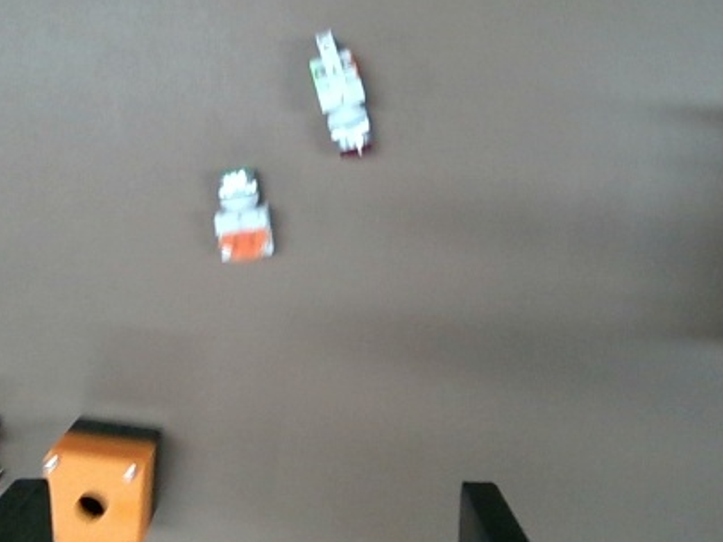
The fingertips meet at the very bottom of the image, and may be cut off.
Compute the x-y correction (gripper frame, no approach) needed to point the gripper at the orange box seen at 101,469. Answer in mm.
left: 132mm, down: 118mm
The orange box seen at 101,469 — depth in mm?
around 494mm
